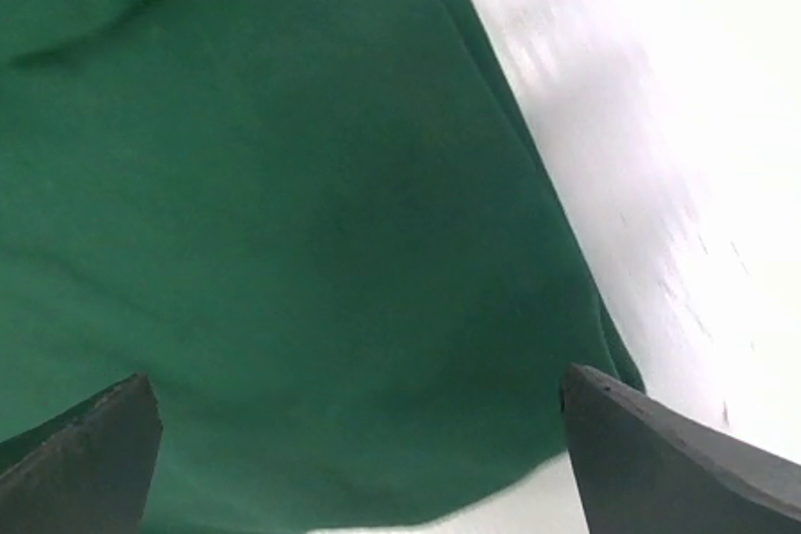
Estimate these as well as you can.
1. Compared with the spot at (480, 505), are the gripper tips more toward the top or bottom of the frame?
Top
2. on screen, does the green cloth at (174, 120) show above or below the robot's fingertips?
Above
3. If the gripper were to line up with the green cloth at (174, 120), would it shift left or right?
Left
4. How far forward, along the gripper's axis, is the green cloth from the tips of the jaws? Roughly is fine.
Around 4 inches
